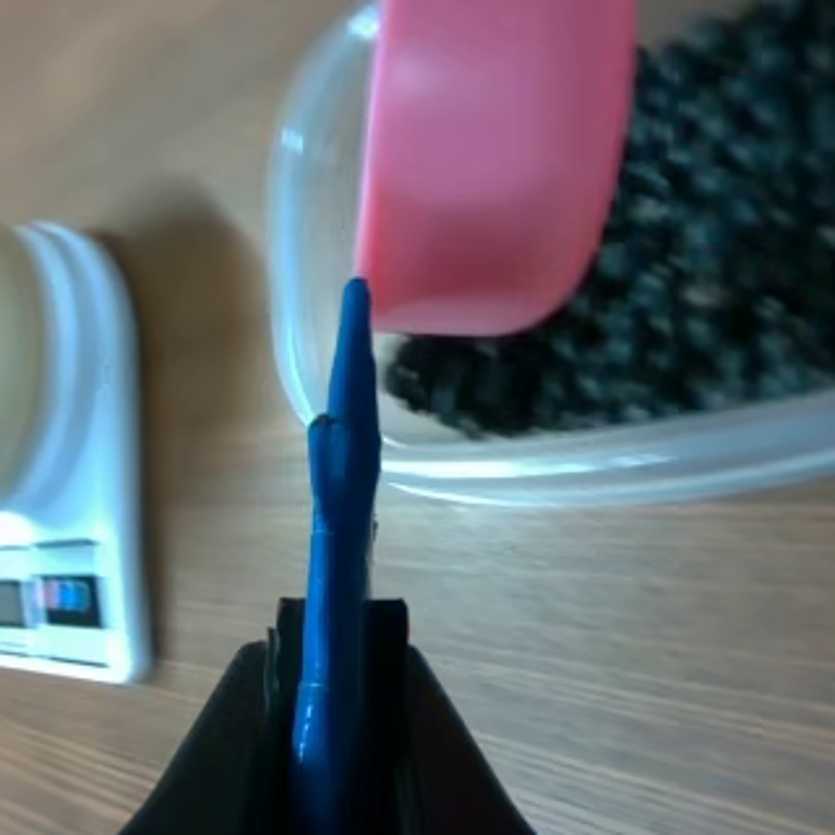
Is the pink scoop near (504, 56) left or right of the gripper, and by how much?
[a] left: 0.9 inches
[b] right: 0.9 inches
b
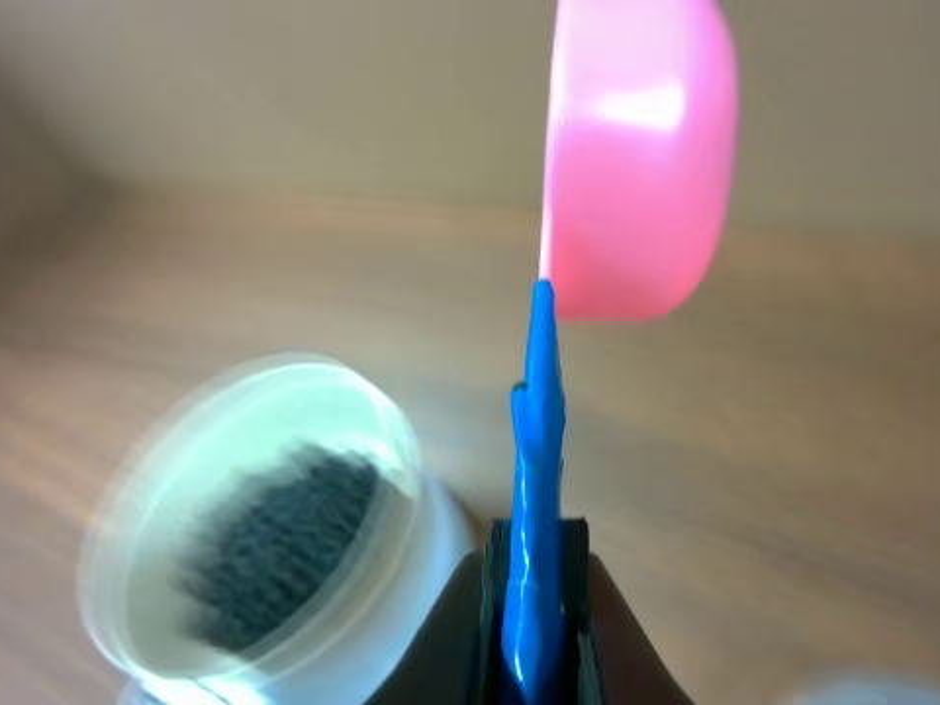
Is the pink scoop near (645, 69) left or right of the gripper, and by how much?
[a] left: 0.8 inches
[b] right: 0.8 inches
b
